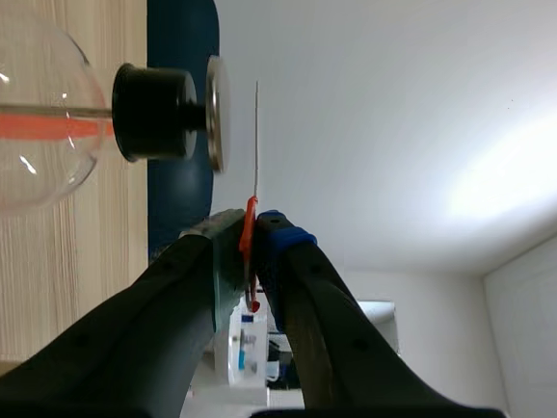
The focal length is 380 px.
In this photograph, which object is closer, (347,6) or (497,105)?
(347,6)

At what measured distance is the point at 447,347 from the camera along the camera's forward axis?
7.921ft

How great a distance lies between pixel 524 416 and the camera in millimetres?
2117

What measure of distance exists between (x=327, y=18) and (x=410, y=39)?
0.24m

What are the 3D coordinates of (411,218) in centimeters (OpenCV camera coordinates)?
(67.6, 4.7, 189.1)

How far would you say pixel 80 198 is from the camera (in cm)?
34.4

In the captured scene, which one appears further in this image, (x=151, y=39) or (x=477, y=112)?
(x=477, y=112)

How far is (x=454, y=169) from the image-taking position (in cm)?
150.0

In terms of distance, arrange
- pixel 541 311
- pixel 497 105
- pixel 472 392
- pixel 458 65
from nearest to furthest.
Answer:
pixel 458 65
pixel 497 105
pixel 541 311
pixel 472 392

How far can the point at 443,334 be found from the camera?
244.6 cm

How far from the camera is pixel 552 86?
1112 millimetres

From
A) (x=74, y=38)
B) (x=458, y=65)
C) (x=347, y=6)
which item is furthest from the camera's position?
(x=458, y=65)

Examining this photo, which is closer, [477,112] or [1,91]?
[1,91]

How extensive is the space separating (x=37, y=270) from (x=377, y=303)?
2.48 meters

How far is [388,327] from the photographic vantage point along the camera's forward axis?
2.47m

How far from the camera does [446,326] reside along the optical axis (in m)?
2.47

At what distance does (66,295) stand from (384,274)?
2491 mm

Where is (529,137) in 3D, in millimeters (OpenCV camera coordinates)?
(899, -258, 1316)

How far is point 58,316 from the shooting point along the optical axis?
0.31 m

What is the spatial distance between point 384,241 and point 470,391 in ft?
3.76

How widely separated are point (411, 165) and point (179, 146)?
4.818 feet

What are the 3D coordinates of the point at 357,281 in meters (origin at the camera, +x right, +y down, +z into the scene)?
(0.543, 0.503, 2.590)

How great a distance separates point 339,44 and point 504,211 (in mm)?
1291
